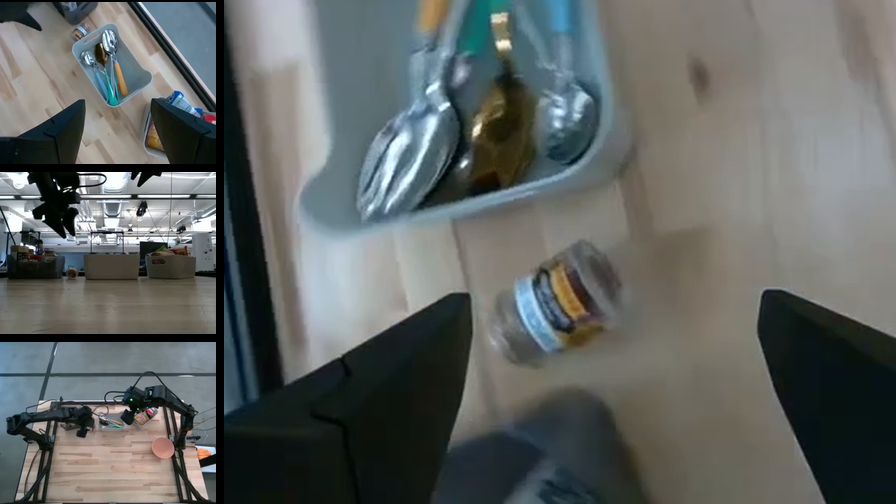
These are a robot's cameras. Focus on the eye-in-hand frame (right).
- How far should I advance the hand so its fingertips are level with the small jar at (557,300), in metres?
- Roughly 0.098 metres.
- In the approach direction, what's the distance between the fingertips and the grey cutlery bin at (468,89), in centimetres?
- 16.1 centimetres.
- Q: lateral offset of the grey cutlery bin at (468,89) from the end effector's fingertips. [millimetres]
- 60 millimetres left, approximately.
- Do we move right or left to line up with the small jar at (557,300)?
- Hmm, left.
